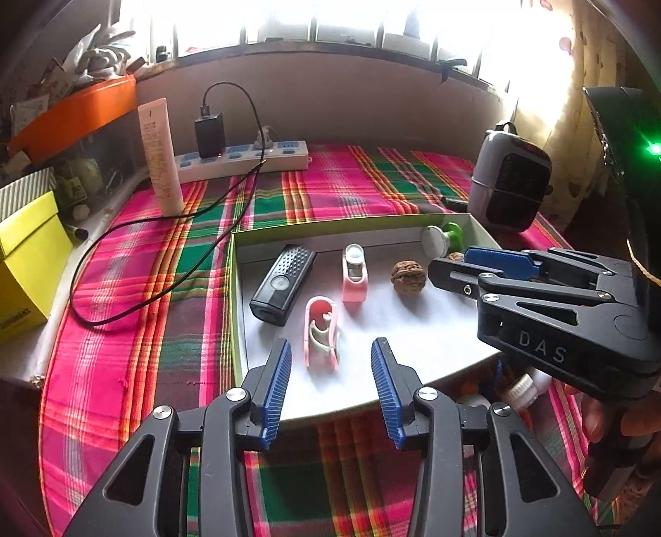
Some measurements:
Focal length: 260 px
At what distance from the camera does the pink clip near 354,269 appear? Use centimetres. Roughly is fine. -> 19
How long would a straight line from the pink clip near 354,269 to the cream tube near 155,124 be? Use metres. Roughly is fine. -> 0.26
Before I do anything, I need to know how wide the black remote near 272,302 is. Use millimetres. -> 26
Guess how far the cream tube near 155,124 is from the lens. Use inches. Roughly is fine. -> 7
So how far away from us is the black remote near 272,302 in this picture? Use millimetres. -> 164
